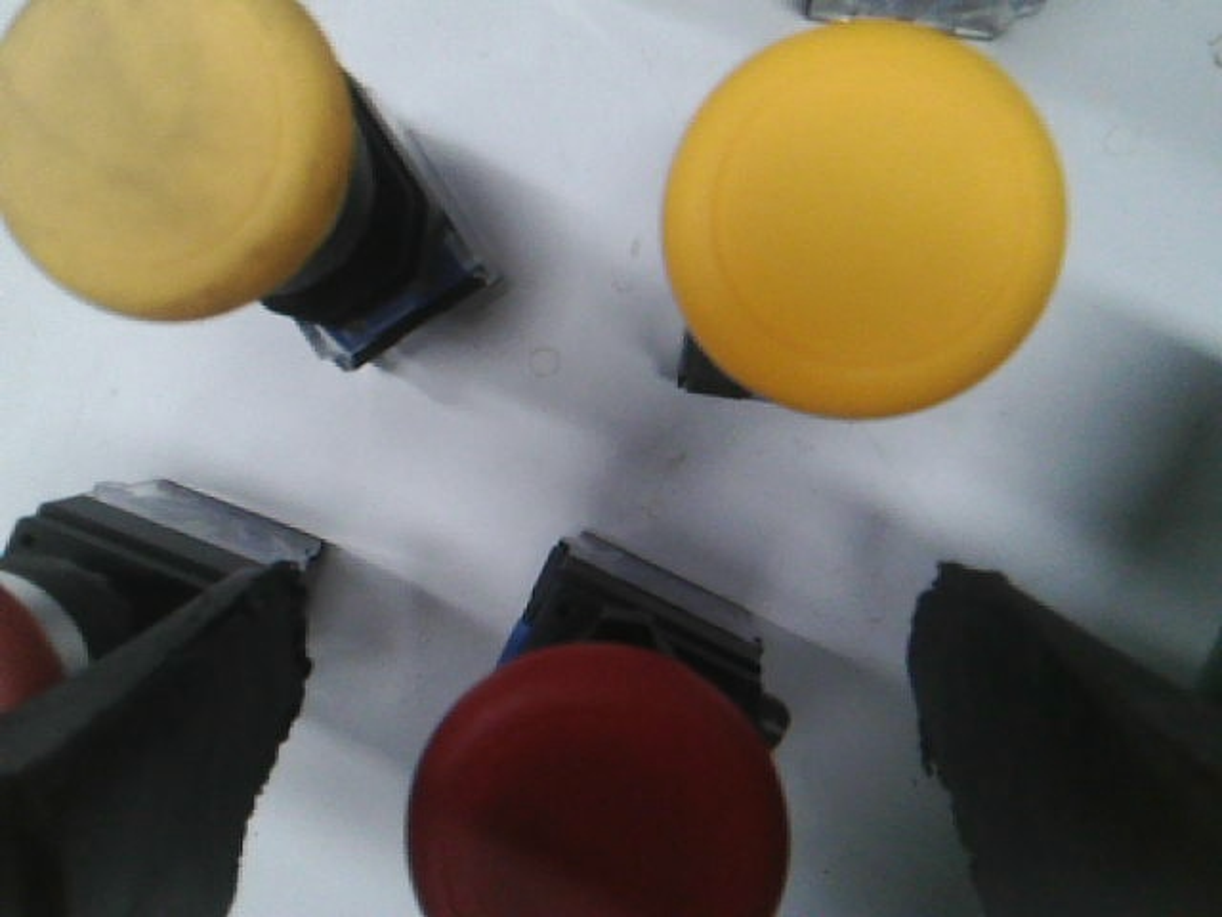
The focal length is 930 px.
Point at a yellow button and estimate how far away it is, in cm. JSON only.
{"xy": [867, 190], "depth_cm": 8.8}
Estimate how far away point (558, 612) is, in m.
0.14
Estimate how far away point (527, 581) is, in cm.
16.7
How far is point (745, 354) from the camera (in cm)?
9.0
